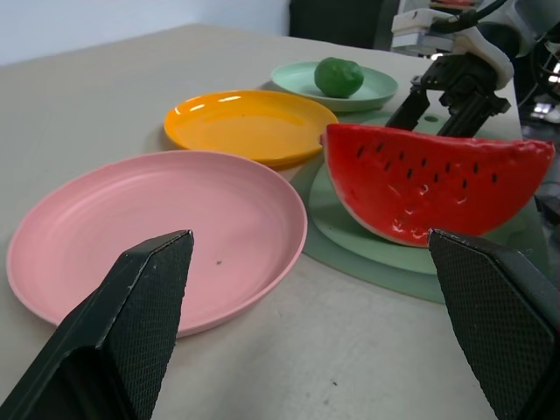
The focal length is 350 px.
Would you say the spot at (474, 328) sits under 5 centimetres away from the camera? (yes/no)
no
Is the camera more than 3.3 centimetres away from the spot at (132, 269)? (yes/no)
yes
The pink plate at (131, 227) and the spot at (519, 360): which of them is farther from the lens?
the pink plate at (131, 227)
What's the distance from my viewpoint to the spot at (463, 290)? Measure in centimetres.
8.4 centimetres
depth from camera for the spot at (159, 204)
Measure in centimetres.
27.8 centimetres
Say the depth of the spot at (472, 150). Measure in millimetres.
226 millimetres
